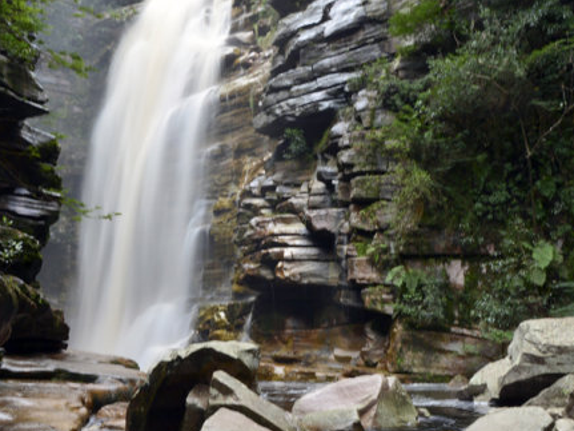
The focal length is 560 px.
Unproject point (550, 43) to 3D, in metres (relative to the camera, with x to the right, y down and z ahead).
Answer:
(6.67, -4.34, 14.98)

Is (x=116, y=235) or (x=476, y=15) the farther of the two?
(x=116, y=235)

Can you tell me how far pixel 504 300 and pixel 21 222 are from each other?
10.9 metres

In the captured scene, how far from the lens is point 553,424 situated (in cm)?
559

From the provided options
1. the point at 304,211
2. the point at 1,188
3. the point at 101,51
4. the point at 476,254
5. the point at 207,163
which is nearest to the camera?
the point at 1,188

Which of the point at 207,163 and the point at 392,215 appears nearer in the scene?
the point at 392,215

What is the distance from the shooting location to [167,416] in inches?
266

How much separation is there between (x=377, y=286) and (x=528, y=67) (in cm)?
670

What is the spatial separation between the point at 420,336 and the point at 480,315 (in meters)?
1.71

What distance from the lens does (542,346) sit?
27.1 ft

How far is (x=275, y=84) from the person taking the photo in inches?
821

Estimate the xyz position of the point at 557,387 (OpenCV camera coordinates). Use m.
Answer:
(3.47, 2.22, 7.37)

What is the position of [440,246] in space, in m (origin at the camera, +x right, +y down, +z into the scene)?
(4.10, 0.84, 15.42)

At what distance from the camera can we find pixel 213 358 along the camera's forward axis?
21.7 feet

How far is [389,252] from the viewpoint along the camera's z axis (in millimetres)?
15706

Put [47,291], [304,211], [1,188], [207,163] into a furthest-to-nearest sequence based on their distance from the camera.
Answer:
[47,291] → [207,163] → [304,211] → [1,188]

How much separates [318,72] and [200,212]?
27.4ft

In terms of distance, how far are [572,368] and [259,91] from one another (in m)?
19.1

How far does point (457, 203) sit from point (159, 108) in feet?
60.2

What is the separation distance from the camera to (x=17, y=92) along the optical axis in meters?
10.5

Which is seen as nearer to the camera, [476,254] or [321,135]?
[476,254]

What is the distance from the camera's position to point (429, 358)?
14.4 m

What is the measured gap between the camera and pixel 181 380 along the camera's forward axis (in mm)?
6581
